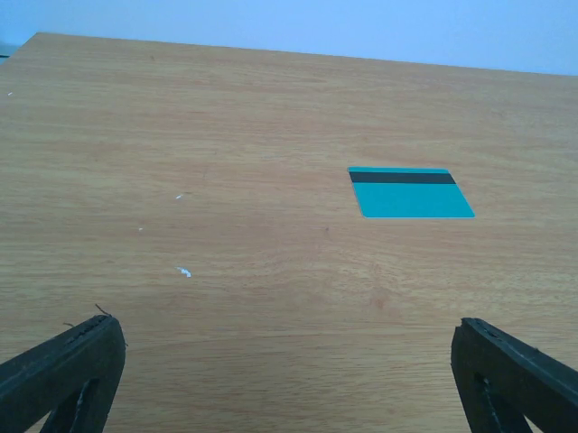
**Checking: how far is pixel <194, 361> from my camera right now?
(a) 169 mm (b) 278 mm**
a

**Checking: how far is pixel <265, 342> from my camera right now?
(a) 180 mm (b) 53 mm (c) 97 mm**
a

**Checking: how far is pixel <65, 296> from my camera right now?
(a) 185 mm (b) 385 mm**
a

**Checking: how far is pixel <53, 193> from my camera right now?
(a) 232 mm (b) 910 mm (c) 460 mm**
a

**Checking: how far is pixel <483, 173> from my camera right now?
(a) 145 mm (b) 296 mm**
b

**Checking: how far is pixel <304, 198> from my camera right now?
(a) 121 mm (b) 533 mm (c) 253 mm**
c

